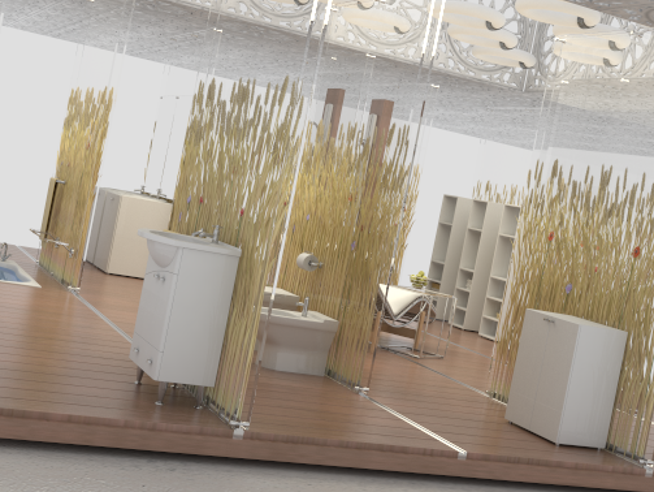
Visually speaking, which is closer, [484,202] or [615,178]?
[615,178]

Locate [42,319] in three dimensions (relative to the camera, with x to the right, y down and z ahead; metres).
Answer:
(-1.91, 0.49, 7.87)

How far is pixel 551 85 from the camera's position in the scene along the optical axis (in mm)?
8033

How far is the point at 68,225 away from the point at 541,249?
4.35m

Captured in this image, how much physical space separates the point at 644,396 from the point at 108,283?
575cm

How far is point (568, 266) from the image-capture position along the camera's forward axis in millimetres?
7504

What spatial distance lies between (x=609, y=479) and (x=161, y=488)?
2.70 m

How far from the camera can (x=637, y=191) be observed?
696 centimetres

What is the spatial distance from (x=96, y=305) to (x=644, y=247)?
4.38 m

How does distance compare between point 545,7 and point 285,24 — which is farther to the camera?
point 545,7

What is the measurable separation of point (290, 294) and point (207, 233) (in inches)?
92.7

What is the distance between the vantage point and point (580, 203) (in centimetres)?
749

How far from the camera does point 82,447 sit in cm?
538

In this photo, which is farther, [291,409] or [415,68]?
[415,68]

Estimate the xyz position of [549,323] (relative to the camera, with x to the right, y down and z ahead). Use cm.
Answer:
(135, 47, 697)

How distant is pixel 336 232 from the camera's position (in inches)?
312

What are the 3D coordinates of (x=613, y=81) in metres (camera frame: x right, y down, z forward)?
(1.86, -1.07, 7.38)

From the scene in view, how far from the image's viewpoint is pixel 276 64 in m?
5.80

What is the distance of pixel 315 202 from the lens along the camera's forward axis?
837cm

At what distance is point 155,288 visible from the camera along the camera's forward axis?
6.01m

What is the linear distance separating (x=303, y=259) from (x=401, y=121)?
134 centimetres

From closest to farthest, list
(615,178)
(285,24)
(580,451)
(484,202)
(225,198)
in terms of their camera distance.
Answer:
(285,24) < (225,198) < (580,451) < (615,178) < (484,202)

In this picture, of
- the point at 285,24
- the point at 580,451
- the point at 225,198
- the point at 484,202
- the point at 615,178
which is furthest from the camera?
the point at 484,202
